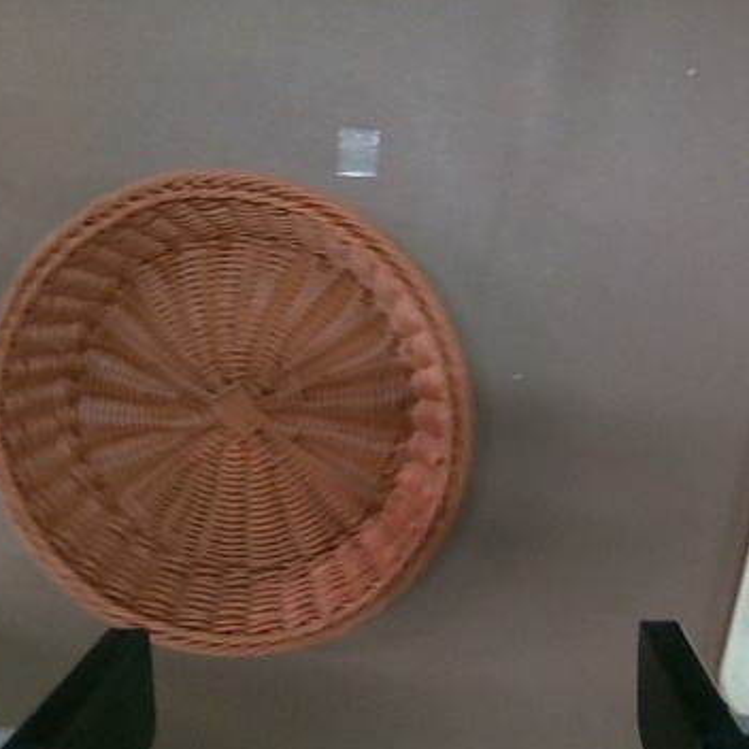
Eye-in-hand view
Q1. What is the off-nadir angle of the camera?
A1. 11 degrees.

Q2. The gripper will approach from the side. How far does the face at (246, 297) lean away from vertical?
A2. 88 degrees.

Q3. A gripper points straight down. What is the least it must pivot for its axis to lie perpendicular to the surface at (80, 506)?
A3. 52 degrees.

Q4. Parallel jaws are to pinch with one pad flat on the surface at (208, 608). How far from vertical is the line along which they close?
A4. 58 degrees.

